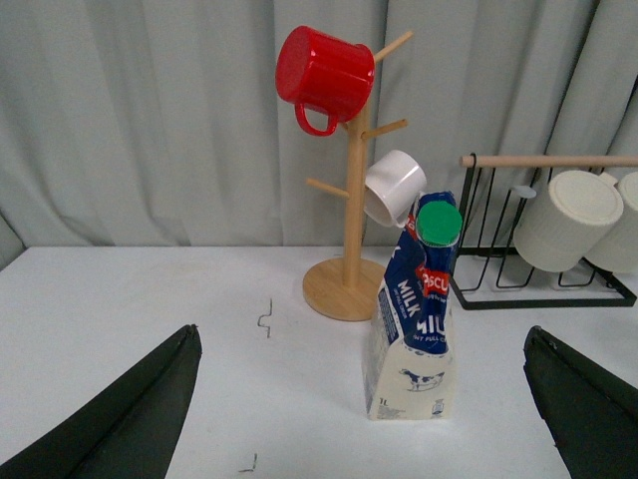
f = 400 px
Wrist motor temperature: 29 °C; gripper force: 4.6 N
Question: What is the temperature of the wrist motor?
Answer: 29 °C

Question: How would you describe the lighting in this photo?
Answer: The scene is lit brightly and fairly evenly, with only soft shadows.

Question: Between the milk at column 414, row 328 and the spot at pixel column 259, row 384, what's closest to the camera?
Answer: The milk at column 414, row 328

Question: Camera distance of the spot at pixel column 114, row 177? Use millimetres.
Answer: Roughly 535 mm

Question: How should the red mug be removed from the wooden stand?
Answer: Grip it firmly but gently and slide it outward along its peg so that the stand does not tip.

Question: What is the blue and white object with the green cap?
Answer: A milk carton

